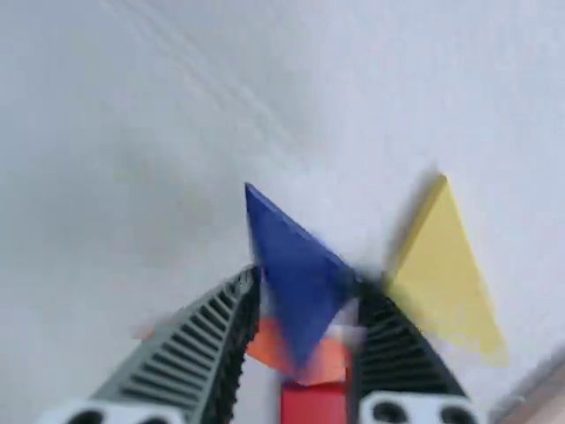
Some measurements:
Question: The surface at (208, 25) is how far from the camera?
Answer: 16.0 cm

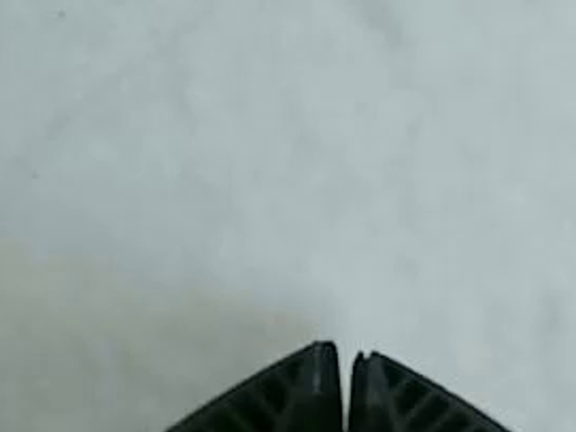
Question: The surface at (90, 305) is how far from the camera?
Answer: 12.9 cm

